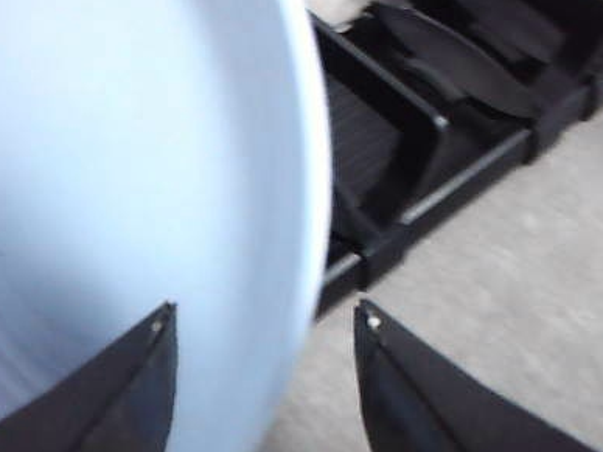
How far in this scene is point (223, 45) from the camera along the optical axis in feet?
0.504

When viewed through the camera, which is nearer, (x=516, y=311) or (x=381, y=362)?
(x=381, y=362)

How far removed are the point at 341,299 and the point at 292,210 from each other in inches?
6.02

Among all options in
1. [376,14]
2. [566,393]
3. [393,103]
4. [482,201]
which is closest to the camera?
[393,103]

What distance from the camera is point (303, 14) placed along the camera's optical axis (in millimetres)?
125

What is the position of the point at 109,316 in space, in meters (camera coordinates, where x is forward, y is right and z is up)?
(0.192, -0.052, -0.025)

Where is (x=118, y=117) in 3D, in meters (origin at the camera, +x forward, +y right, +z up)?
(0.185, -0.049, 0.029)

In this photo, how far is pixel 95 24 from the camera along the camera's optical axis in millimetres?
185

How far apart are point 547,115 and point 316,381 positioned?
164 millimetres

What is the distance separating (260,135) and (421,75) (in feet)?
0.735

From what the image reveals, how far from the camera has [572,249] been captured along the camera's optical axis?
0.315 metres

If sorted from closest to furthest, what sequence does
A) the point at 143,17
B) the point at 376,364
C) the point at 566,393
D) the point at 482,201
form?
the point at 376,364 < the point at 143,17 < the point at 566,393 < the point at 482,201

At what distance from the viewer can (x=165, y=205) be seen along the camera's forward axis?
176mm

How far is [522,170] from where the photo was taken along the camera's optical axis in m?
0.340

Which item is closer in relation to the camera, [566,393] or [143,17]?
[143,17]

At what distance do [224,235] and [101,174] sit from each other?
0.168 feet

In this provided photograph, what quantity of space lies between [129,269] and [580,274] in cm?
20.4

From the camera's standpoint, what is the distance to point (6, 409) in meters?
0.205

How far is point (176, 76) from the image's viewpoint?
0.170 m

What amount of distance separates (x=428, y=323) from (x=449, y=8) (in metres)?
0.182

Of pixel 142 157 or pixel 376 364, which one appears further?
pixel 142 157

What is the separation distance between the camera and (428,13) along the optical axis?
14.62 inches

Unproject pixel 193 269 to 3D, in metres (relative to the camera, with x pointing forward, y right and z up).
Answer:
(0.168, -0.026, -0.010)
